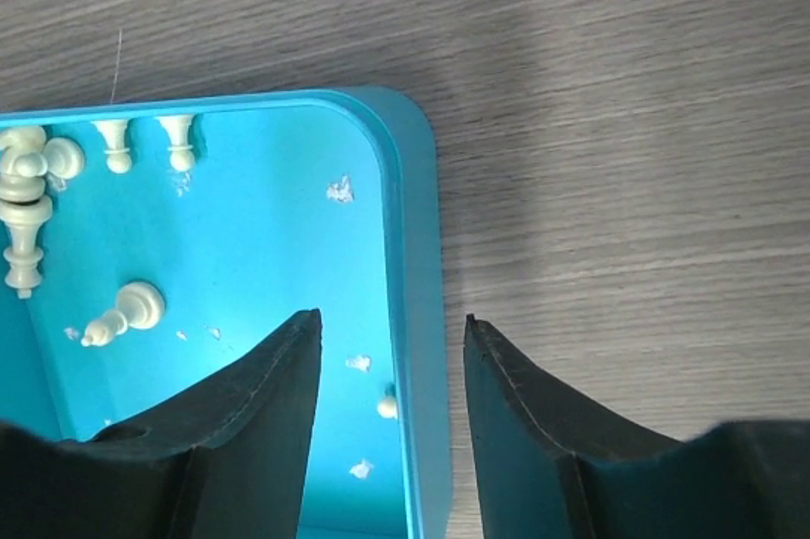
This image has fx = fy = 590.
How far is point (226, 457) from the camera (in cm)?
6.8
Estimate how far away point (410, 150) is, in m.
0.166
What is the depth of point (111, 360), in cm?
25.3
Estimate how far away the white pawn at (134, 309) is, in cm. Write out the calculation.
Real size ≈ 2.9 cm
Opposite edges: (102, 345), (154, 288)
Size in the image = √((154 − 102)² + (345 − 288)²) = 77 px
Depth = focal length × real size / size in the image = 590 × 2.9 / 77 = 22.2 cm
